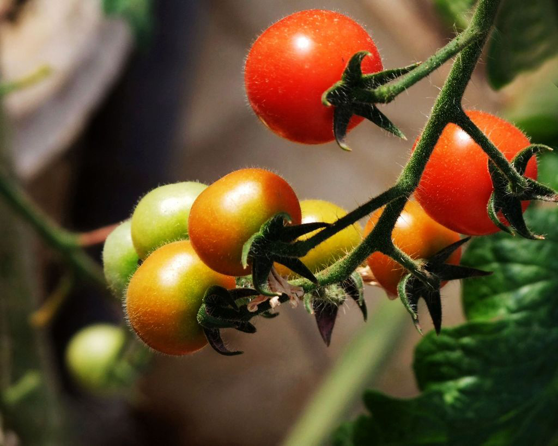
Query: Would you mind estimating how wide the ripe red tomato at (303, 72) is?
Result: 2.7 cm
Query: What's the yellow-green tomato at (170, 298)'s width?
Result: 2.3 cm
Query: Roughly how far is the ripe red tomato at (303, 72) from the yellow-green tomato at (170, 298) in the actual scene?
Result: 5.7 cm
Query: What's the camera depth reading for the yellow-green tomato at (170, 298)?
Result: 24.3 cm
